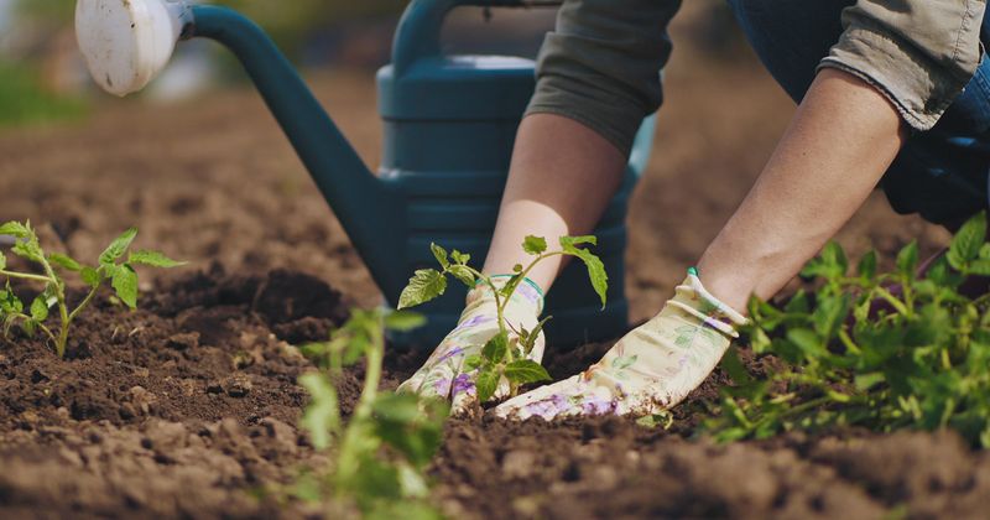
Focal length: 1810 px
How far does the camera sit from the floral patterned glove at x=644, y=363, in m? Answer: Around 1.47 m.
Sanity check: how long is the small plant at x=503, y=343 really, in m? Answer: Around 0.17 m.
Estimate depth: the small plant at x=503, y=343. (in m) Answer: Around 1.45 m.
